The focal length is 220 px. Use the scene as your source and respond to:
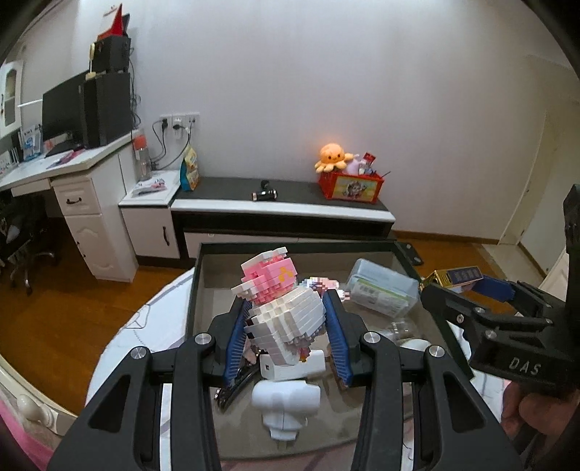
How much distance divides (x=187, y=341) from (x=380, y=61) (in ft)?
4.868

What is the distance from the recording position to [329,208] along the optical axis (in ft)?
3.679

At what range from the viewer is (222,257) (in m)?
0.269

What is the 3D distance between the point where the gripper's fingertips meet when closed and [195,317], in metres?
0.126

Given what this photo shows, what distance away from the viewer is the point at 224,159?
1219mm

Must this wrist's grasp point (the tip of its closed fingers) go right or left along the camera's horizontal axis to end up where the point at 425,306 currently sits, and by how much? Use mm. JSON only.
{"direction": "right", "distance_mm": 95}

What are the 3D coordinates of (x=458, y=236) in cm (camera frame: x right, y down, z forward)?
(181.7, -2.6, 182.8)

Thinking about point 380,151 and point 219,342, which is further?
point 380,151

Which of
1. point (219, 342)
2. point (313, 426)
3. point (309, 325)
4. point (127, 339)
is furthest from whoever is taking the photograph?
point (127, 339)

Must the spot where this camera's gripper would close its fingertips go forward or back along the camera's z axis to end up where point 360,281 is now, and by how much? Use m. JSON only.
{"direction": "forward", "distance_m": 0.116}

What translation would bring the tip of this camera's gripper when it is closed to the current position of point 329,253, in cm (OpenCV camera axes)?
(6.0, -1.4, 16.5)

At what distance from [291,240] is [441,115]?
1380 mm

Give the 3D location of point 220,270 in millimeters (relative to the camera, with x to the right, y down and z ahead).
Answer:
(-82, 41, 276)

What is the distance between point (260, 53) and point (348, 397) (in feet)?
4.376

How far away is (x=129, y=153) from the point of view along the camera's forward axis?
931 mm

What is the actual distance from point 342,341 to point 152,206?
1093 mm

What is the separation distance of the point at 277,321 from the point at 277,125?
1.240m

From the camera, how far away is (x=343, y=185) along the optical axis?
3.810 feet

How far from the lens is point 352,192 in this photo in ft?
3.914

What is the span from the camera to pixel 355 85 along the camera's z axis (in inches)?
39.69

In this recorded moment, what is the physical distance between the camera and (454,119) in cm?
111.3

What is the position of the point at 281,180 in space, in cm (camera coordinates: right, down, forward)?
(-2.0, -35.1, 132.3)

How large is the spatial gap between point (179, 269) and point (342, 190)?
1.035 m

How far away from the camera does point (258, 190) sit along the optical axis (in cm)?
118.0

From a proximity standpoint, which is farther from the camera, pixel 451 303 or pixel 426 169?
pixel 426 169

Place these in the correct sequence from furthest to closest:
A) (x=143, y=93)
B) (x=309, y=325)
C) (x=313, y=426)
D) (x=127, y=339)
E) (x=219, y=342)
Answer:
(x=143, y=93) > (x=127, y=339) > (x=313, y=426) > (x=309, y=325) > (x=219, y=342)

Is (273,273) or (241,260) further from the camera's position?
(241,260)
